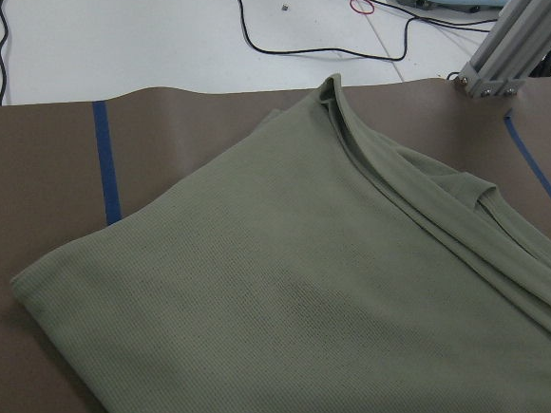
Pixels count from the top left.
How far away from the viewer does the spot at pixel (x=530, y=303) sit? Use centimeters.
34.8cm, roughly.
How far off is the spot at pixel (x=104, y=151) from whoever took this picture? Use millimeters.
Estimated at 348mm.
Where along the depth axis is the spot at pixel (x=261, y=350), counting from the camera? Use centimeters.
The camera is 28.9cm from the spot at pixel (x=261, y=350).
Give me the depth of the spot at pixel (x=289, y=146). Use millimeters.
Depth: 388mm.
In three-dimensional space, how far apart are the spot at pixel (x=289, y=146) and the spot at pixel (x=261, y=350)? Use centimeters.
17.9cm or so.
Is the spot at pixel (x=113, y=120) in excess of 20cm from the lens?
yes
